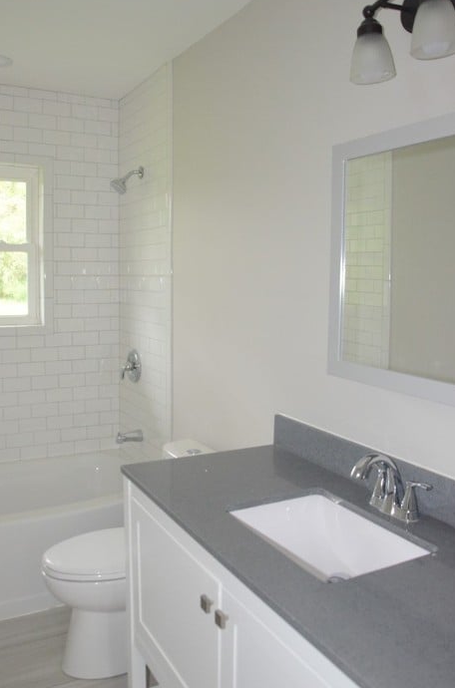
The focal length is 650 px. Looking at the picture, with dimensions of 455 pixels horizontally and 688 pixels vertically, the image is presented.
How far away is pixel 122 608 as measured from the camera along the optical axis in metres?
2.47

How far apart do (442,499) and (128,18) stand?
87.4 inches

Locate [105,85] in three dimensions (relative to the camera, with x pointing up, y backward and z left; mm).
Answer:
(1450, -3637, 685)

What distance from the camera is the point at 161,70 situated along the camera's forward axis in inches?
130

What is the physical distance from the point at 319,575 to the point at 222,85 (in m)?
2.01

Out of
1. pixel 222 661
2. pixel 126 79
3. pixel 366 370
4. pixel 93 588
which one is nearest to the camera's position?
pixel 222 661

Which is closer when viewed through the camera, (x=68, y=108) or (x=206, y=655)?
(x=206, y=655)

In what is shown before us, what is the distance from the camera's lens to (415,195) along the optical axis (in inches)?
67.8

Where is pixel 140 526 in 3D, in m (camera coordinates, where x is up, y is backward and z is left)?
(-0.57, -1.99, 0.27)

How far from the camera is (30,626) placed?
2892mm

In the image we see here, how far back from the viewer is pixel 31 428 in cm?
392

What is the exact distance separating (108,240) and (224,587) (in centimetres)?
291

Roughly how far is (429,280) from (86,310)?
8.91 feet

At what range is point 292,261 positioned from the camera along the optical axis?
2.27 m

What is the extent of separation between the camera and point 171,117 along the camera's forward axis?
3.21 meters

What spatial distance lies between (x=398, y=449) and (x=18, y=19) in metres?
2.30

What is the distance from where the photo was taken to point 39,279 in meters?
3.93

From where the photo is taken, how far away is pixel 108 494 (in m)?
3.93

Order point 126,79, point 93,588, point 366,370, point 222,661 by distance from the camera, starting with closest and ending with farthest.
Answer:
point 222,661 → point 366,370 → point 93,588 → point 126,79

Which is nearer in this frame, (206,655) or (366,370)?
(206,655)

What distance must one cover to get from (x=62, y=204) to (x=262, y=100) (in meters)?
1.84

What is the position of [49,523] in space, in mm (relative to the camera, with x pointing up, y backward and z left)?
(-857, -3056, 847)

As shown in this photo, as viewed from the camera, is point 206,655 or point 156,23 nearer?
point 206,655
